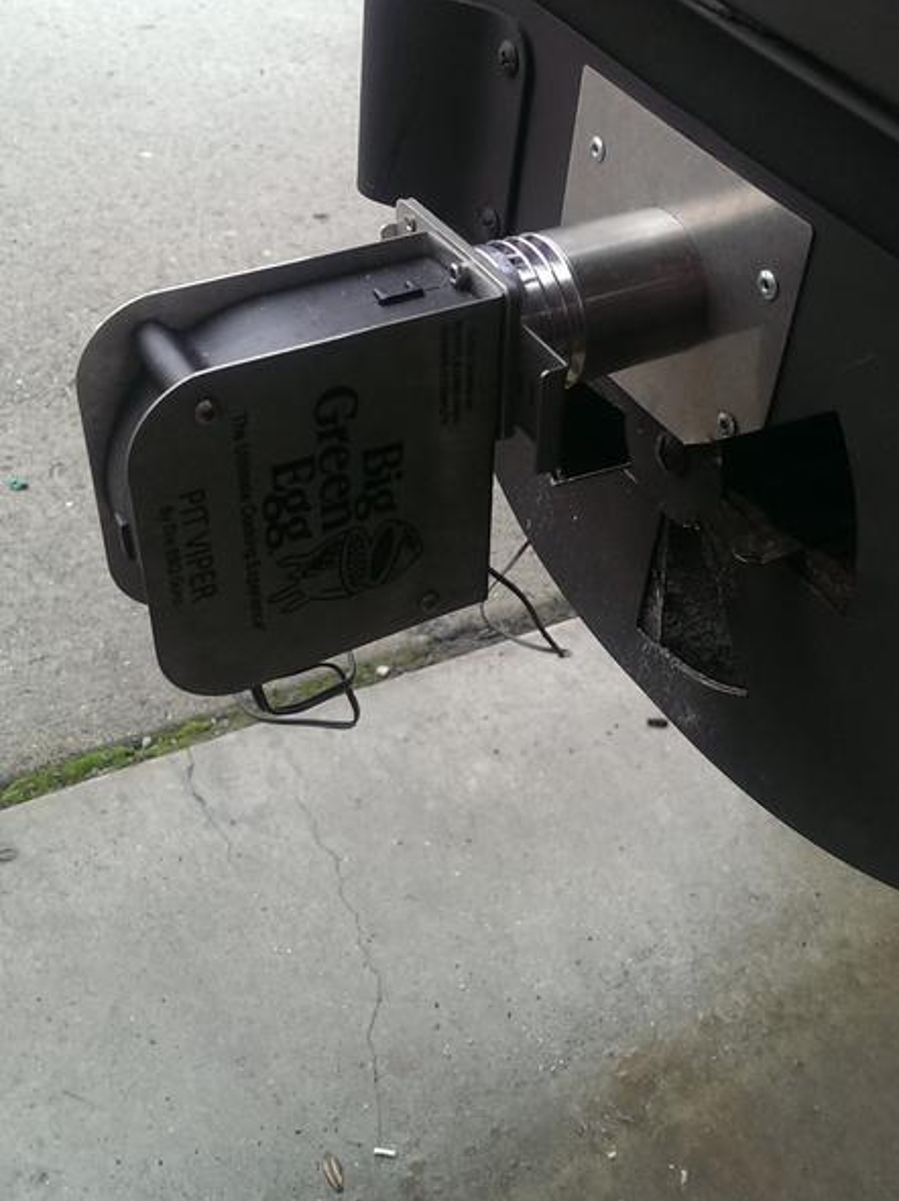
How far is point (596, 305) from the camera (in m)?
0.32
